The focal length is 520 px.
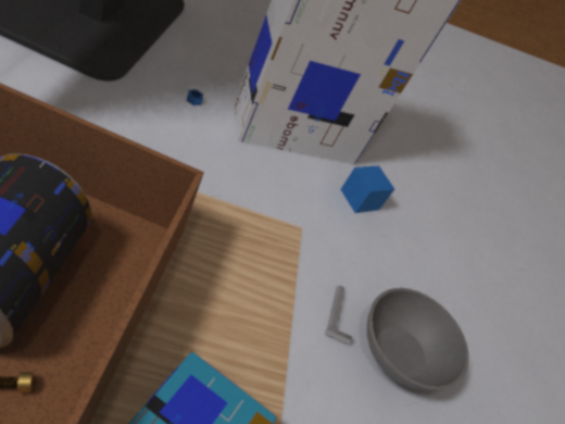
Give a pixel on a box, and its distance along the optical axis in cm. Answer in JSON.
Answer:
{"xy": [340, 40], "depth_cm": 47.9}

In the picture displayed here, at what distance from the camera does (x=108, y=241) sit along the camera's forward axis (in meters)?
0.409

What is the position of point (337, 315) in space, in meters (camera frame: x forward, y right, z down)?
(0.439, 0.047, 0.088)

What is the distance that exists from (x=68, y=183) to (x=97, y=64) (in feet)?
0.763

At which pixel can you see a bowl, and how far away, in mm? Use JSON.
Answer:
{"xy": [416, 340], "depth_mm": 457}

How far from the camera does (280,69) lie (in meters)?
0.493

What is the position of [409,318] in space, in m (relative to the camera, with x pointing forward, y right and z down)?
(0.461, 0.113, 0.095)

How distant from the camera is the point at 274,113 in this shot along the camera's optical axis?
20.90 inches

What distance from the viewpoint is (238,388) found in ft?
1.121

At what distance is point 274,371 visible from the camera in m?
0.390

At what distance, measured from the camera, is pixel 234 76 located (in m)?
0.628

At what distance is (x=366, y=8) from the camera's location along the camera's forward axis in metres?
0.459

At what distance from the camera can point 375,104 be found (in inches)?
21.21
